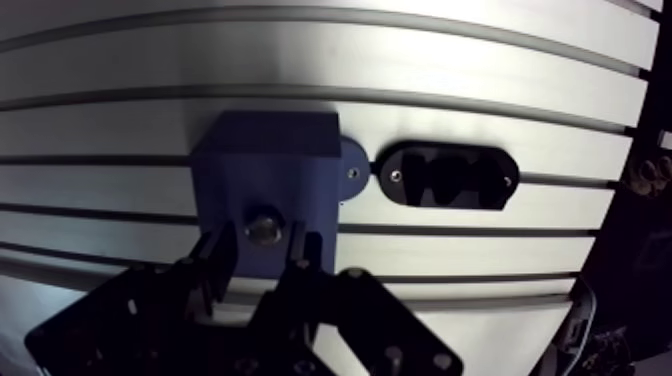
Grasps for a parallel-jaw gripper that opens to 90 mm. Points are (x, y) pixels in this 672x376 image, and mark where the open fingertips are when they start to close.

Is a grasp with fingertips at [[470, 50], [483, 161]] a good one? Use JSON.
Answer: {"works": false, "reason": "finger_hits_object"}

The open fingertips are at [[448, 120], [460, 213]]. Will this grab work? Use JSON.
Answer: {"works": true}

